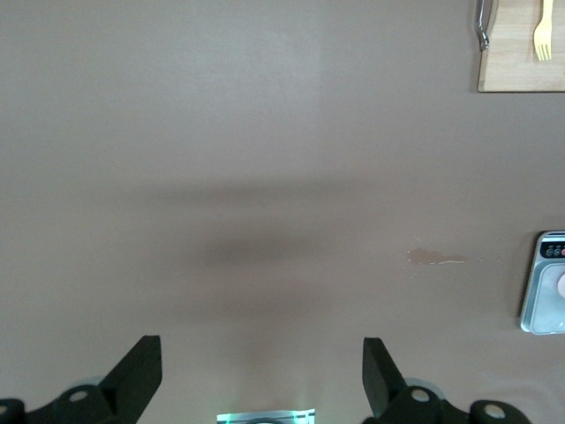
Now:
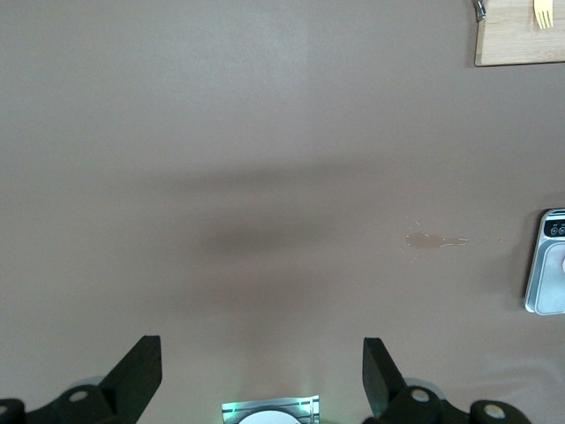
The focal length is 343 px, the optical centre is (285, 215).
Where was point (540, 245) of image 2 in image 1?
[536, 265]
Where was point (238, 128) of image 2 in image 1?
[250, 140]
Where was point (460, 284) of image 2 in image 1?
[458, 302]
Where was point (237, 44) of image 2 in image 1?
[254, 60]
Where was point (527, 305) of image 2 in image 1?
[523, 324]
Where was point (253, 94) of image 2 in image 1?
[266, 108]
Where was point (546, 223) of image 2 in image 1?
[542, 244]
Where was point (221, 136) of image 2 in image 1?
[232, 147]
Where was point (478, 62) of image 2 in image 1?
[480, 88]
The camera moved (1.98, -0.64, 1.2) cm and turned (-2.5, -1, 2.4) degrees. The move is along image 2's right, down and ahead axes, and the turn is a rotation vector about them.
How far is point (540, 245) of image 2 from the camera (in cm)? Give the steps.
Same point in image 1: (536, 265)
Lens distortion: small
Corrected for the turn = (536, 265) rotated by (2.5, 1, -2.4) degrees = (546, 240)
Parallax in x = 546 - 540 = 6 px, too small to triangulate
Depth ≈ 59.4 cm
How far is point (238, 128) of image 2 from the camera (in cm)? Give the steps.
Same point in image 1: (250, 140)
Lens distortion: small
Corrected for the turn = (250, 140) rotated by (2.5, 1, -2.4) degrees = (252, 126)
Parallax in x = 252 - 238 = 14 px
Pixels from centre = 252 - 285 = -33 px
Depth = (focal length · move right - pixels from centre · move ahead) / parallax = (343 · 1.98 - (-33) · 1.2) / 14 = (679.14 - (-39.6)) / 14 = 718.74 / 14 = 51.3 cm
